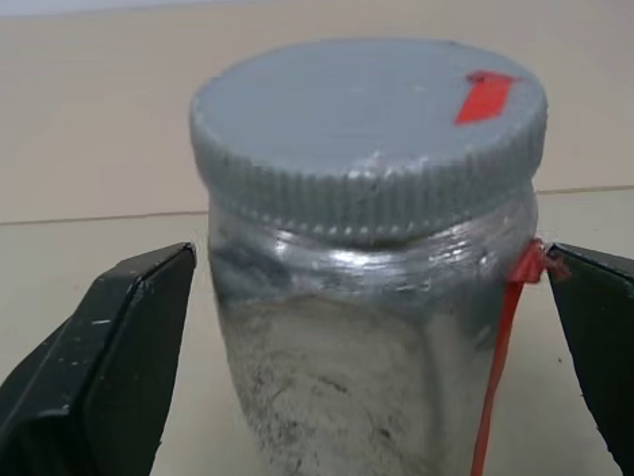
Question: Determine whether the surface at (x=146, y=323) is located at a distance greater than 20 centimeters from the camera.
A. No
B. Yes
Answer: A.

Question: Please report the distance between the lens and the jar at pixel (x=368, y=350).
A. 4.2 centimeters
B. 6.9 centimeters
C. 2.6 centimeters
Answer: B.

Question: Give the 3D distance separating the lid at pixel (x=368, y=126) and the surface at (x=317, y=127).
Answer: 0.6 centimeters

Question: What is the distance between the camera and the lid at pixel (x=368, y=126)?
A. 4.3 centimeters
B. 6.4 centimeters
Answer: B.

Question: What's the distance from my viewpoint to the surface at (x=281, y=89)?
A. 32.8 centimeters
B. 7.5 centimeters
C. 15.7 centimeters
Answer: B.

